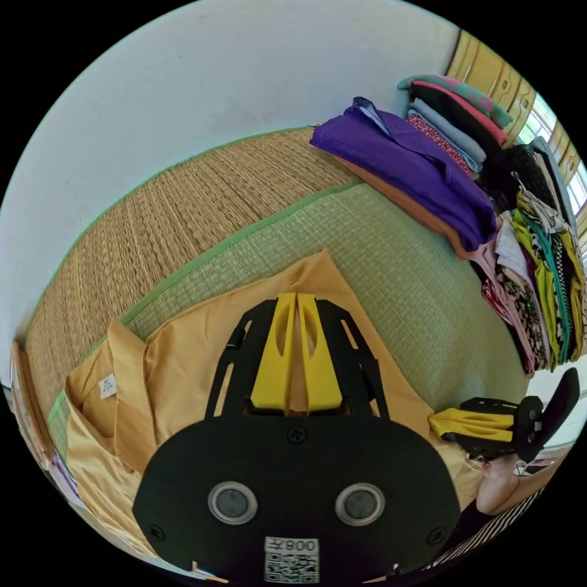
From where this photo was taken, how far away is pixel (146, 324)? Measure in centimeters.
I'd estimate 19.9cm.
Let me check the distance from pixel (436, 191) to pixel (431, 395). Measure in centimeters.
Estimated: 36.2cm.
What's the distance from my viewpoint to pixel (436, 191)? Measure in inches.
Looks like 9.2in.
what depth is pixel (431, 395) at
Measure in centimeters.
Roughly 19.6cm from the viewpoint.
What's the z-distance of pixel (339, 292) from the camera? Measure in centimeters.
It's about 22.3cm away.
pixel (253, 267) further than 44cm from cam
no
